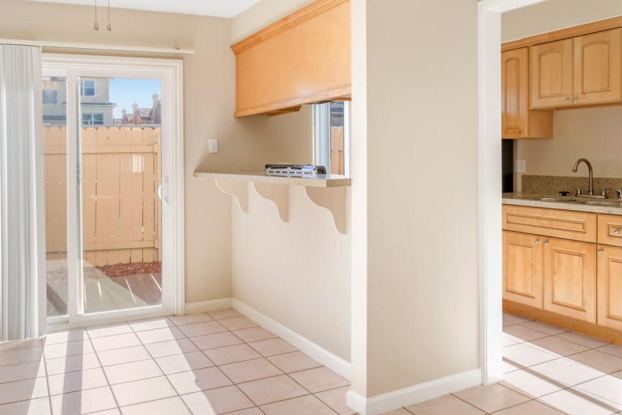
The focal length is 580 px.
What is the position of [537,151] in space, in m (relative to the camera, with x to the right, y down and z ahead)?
(1.85, -0.46, 4.74)

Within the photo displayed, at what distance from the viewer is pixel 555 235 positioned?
3.92 m

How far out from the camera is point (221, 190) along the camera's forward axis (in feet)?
14.0

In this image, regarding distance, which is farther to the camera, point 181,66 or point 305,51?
point 181,66

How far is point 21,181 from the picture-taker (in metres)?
3.80

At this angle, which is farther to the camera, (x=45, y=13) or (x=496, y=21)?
(x=45, y=13)

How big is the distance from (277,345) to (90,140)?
2002 mm

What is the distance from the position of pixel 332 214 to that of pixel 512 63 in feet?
7.98

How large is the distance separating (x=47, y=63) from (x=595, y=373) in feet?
12.9

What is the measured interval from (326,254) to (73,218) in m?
1.96

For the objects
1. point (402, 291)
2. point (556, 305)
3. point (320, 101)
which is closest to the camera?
point (402, 291)

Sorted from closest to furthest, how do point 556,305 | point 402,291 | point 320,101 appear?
point 402,291, point 320,101, point 556,305

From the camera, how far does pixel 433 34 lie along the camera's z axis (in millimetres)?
2783

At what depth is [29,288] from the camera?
3.86 meters

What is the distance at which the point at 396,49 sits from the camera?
2.67 metres

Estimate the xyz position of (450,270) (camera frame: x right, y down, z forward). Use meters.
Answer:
(0.70, 0.32, 2.92)

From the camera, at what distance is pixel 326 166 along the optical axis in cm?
455

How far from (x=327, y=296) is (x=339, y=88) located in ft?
3.86

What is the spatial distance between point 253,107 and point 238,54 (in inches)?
20.5

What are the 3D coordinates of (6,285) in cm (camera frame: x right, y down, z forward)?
(-202, 52, 380)

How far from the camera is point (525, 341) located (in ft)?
12.3

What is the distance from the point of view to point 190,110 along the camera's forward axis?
435 cm
